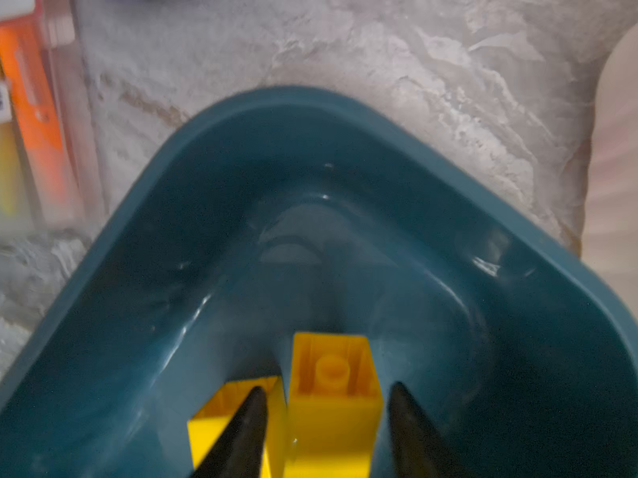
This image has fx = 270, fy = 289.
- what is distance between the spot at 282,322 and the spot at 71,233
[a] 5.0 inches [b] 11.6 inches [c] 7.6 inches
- [a] 5.0 inches
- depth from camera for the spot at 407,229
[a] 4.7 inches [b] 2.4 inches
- [a] 4.7 inches
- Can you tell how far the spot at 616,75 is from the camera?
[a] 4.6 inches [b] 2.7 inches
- [a] 4.6 inches
